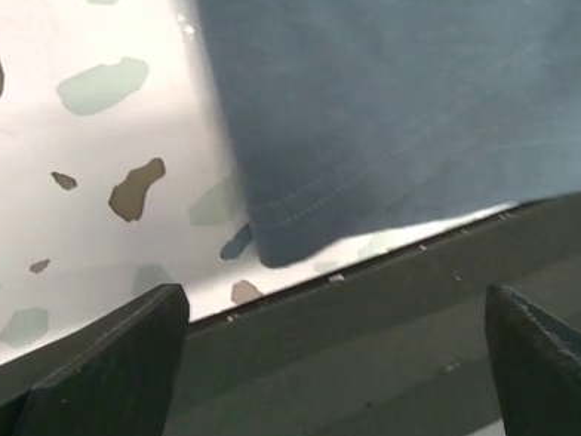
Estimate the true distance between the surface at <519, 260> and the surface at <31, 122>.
About 6.6 inches, straight-line.
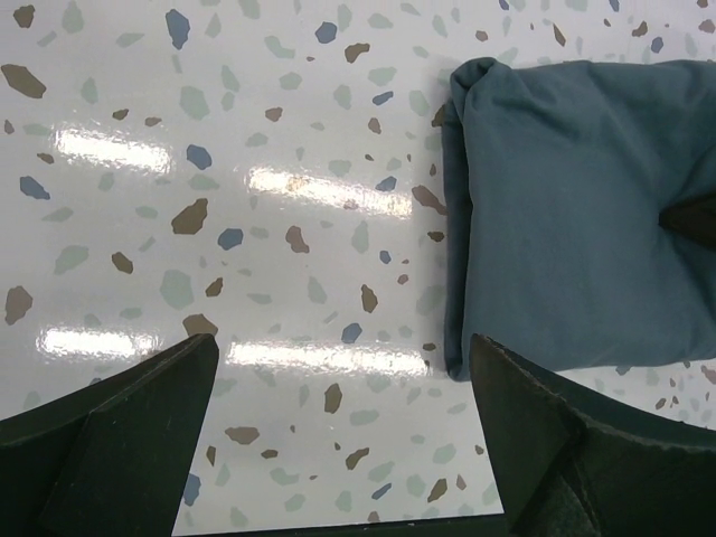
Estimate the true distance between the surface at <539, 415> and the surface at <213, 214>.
About 8.8 inches, straight-line.
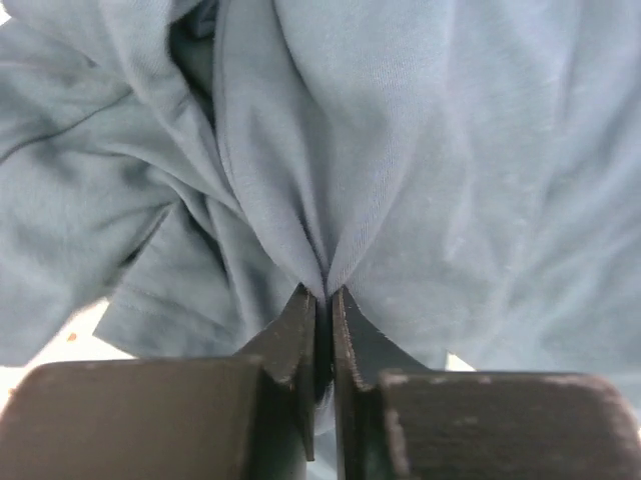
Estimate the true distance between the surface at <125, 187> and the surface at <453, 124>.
About 5.4 inches, straight-line.
